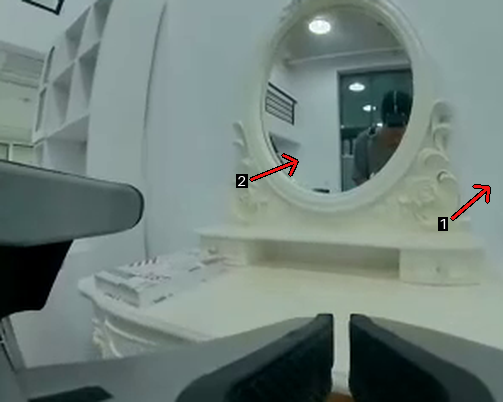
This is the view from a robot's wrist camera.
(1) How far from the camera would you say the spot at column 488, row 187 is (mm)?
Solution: About 429 mm from the camera.
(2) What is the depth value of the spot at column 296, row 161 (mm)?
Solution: That's 754 mm.
